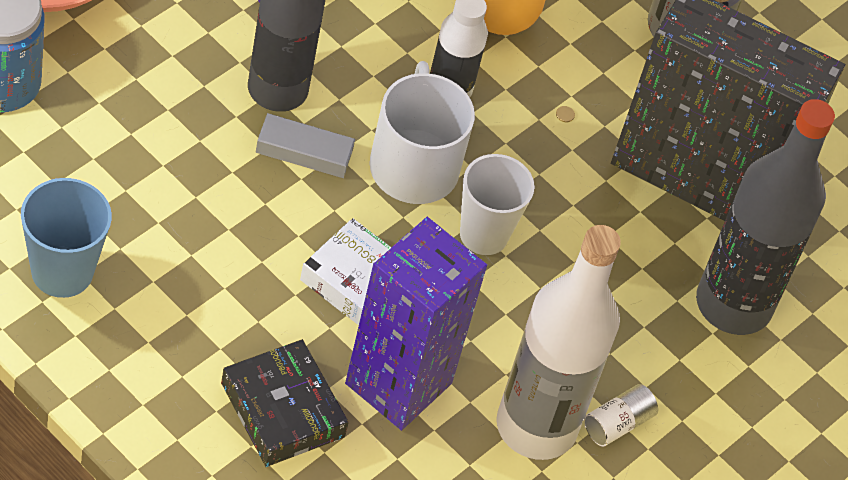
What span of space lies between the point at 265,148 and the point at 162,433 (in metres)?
0.322

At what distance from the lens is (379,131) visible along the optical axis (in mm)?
2610

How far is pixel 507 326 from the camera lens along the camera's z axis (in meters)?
2.587

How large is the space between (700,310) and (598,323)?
301 mm

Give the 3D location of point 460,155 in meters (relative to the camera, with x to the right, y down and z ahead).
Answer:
(0.034, -0.079, 2.614)

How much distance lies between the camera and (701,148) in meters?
2.627

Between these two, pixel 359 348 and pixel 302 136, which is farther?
pixel 302 136

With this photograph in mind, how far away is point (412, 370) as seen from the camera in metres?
2.427

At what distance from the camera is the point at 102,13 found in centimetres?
272.2

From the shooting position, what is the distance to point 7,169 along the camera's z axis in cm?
260.4

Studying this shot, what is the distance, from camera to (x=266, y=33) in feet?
8.531

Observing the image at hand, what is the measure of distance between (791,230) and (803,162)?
76 millimetres

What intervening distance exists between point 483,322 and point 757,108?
1.051ft

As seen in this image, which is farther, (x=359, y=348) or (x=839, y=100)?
(x=839, y=100)

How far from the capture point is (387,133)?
2.590 metres

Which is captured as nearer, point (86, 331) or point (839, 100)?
point (86, 331)

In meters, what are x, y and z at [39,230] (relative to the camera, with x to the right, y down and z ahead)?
(-0.349, -0.009, 2.526)
